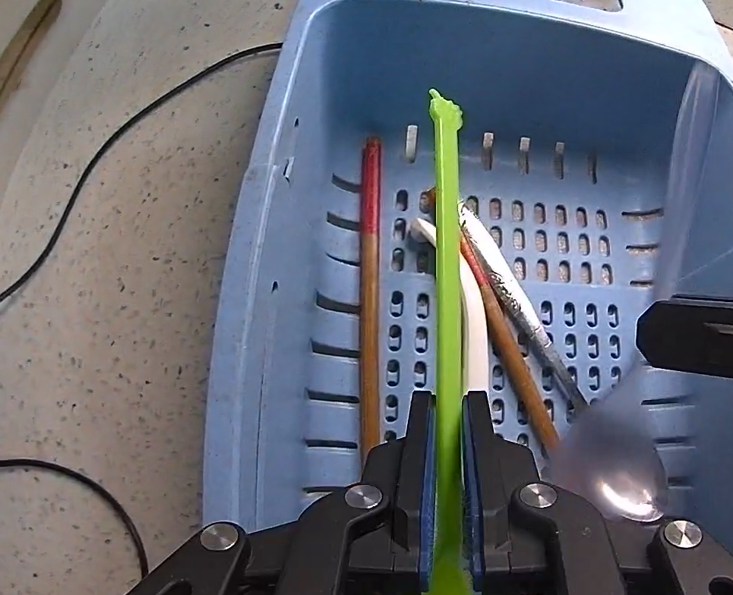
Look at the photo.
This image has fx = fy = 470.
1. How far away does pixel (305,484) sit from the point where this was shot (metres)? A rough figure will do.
0.16 m
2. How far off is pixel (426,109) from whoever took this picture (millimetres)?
193 mm
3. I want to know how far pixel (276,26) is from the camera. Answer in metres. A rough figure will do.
0.24 m
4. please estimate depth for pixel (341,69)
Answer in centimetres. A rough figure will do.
17 cm
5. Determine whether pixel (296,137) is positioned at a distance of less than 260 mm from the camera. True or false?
true
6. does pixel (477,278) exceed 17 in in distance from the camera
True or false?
false
